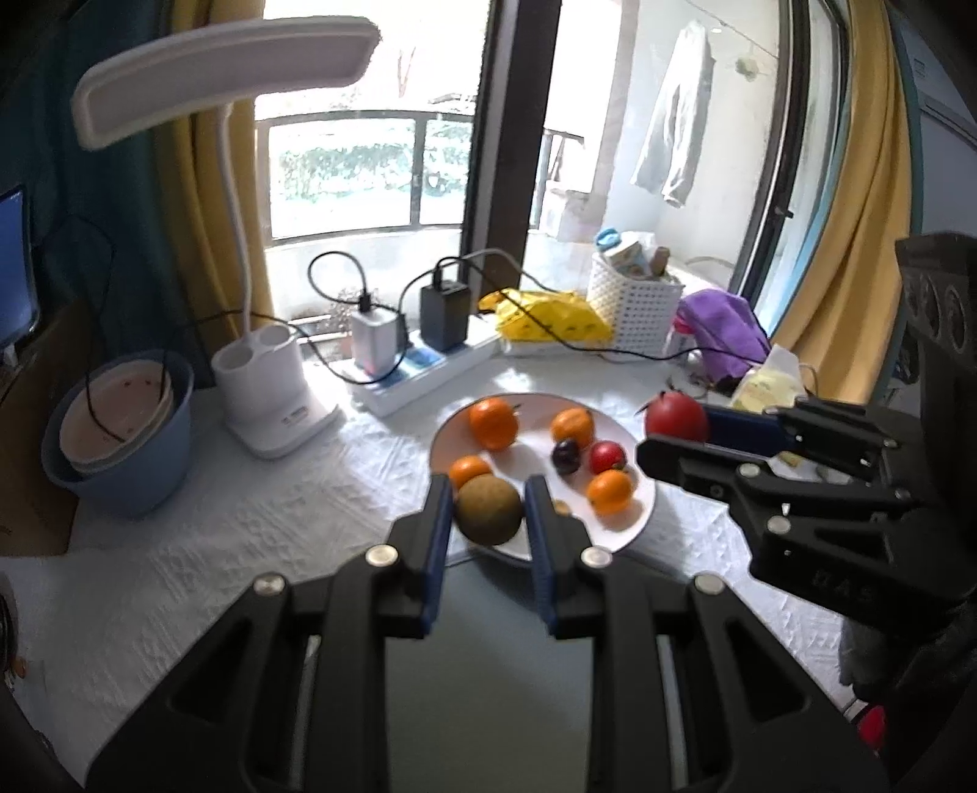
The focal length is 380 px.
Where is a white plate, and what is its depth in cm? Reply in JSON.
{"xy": [634, 519], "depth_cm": 25.0}
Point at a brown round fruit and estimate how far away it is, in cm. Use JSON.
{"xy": [489, 509], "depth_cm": 11.3}
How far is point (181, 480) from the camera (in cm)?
23.6
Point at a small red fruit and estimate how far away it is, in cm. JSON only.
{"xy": [607, 457], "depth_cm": 28.6}
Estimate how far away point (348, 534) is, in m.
0.241
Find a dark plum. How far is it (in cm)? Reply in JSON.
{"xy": [566, 455], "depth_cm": 28.7}
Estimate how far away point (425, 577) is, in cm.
7.3
